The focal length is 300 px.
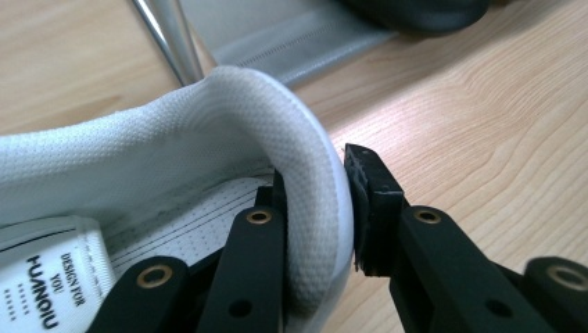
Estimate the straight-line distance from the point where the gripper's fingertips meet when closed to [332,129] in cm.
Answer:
8.0

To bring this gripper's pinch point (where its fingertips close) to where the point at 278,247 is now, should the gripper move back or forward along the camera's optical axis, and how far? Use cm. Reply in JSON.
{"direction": "back", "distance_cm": 4.7}

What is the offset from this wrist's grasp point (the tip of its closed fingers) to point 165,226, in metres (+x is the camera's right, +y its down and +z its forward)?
(-0.066, 0.025, 0.020)

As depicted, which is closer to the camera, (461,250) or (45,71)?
(461,250)

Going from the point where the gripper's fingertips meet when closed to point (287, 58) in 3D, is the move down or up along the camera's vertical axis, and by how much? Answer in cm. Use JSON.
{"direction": "up", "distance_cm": 7.1}

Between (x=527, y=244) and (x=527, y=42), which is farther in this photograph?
(x=527, y=42)

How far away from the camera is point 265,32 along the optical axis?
200 mm

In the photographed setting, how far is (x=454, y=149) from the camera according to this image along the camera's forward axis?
0.190 meters

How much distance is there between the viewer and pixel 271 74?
0.188 metres

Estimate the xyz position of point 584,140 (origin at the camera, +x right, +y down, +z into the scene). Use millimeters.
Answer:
(197, -18, 203)

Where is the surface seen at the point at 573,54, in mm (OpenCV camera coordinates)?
(214, -86, 229)

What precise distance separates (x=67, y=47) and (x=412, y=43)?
0.230 m

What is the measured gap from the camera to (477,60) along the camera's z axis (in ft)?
0.714

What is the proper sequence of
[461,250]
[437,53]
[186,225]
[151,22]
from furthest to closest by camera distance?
[437,53]
[151,22]
[186,225]
[461,250]

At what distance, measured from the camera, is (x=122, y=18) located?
197 mm

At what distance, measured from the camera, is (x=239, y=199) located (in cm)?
14.2

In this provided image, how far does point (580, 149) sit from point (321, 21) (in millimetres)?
195

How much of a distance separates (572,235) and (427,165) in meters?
0.094

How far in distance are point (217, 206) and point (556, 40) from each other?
11.11 inches

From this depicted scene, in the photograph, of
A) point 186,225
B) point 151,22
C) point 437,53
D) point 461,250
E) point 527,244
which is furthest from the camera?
point 437,53

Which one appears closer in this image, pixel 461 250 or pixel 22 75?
pixel 461 250

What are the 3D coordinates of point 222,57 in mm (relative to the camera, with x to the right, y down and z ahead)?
(-46, -69, 191)

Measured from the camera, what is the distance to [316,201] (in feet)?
0.228

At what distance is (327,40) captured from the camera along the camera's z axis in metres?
0.200

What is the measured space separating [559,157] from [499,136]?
4.1 centimetres

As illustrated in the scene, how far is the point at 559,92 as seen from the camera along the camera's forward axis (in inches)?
8.49

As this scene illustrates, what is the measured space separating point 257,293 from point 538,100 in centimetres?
24.9
